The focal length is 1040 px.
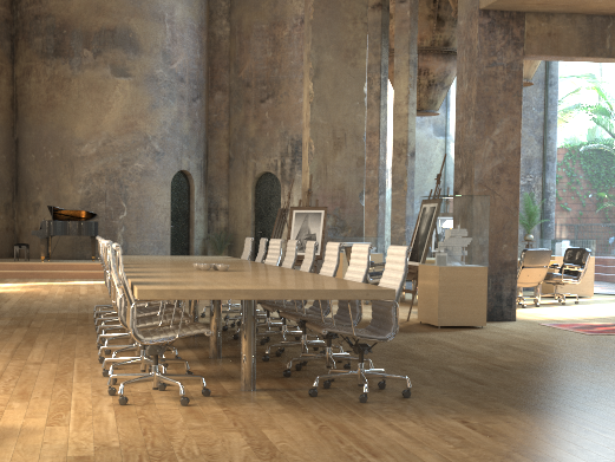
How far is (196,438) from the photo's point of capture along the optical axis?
546 centimetres

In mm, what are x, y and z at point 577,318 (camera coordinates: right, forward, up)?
(3560, 13870, -1166)

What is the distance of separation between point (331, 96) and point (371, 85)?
5.17ft

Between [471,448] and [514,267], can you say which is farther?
[514,267]

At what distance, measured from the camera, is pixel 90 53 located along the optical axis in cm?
2532

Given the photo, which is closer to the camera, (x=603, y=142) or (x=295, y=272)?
(x=295, y=272)

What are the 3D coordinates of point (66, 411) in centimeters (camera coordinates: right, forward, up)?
(-147, 620, -110)

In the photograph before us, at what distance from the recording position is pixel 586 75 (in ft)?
130

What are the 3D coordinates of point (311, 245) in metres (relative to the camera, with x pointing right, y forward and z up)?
(0.03, 9.74, -0.14)

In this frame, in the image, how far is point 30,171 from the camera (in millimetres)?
25956

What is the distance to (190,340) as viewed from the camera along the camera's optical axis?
10328 millimetres

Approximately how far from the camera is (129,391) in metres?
7.02

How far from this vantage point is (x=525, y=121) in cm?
2017

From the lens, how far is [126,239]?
25.5 m

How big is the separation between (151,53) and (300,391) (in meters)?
19.7

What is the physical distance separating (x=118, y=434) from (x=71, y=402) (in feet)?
3.65

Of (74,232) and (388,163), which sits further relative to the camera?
(388,163)

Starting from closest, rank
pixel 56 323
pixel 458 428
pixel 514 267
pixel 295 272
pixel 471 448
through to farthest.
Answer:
pixel 471 448 → pixel 458 428 → pixel 295 272 → pixel 56 323 → pixel 514 267

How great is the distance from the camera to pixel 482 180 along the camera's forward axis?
13144 mm

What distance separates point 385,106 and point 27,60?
9.97m

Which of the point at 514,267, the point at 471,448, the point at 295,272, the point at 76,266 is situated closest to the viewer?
the point at 471,448

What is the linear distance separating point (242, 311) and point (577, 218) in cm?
3211

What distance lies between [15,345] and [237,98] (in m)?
18.5
